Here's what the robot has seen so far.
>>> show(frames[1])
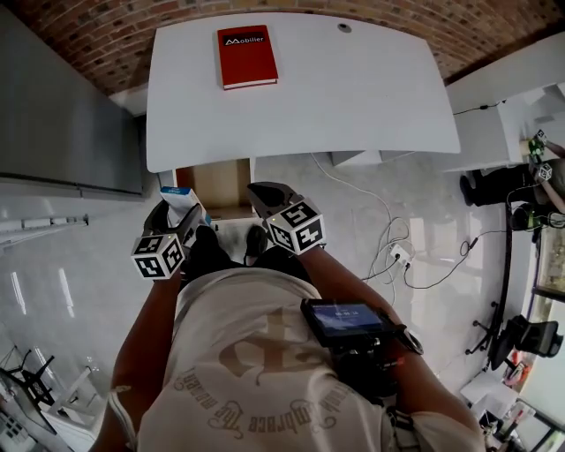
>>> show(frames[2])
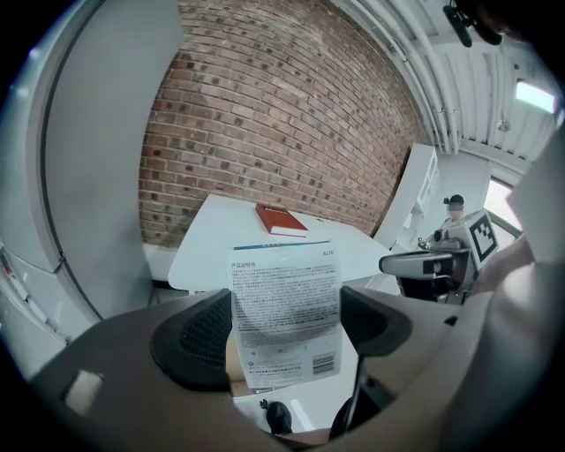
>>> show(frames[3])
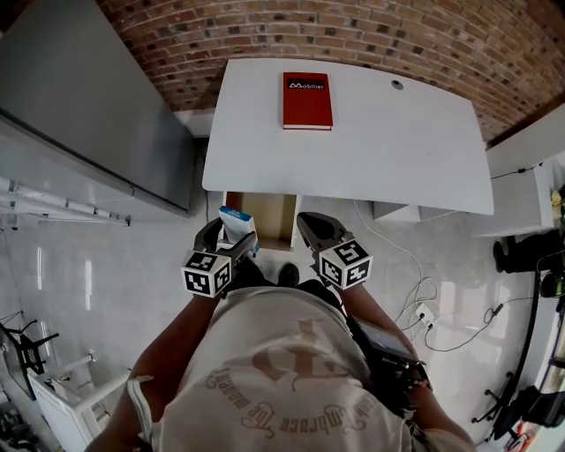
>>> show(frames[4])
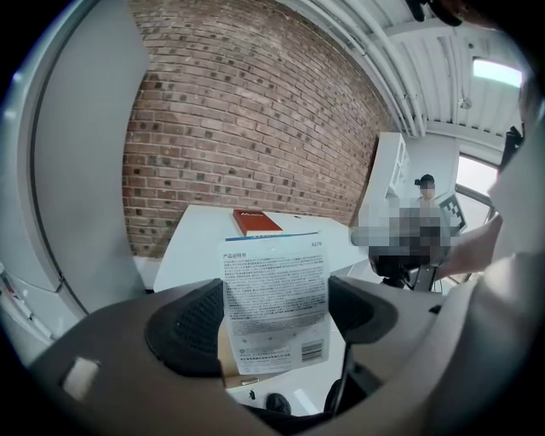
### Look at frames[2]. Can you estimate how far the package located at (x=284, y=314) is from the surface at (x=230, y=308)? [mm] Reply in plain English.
roughly 37 mm

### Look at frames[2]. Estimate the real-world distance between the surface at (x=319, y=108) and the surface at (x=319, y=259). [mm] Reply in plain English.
About 957 mm.

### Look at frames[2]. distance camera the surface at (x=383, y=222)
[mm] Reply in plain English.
Around 1388 mm.

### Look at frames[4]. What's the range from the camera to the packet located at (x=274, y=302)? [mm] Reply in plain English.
Depth: 82 mm.

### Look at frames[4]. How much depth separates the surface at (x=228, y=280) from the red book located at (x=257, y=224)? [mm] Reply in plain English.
The red book located at (x=257, y=224) sits 484 mm further back.

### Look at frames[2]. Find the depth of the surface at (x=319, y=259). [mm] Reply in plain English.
The camera is 89 mm from the surface at (x=319, y=259).

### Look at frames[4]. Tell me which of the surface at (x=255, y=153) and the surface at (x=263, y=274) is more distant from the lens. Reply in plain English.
The farther one is the surface at (x=255, y=153).

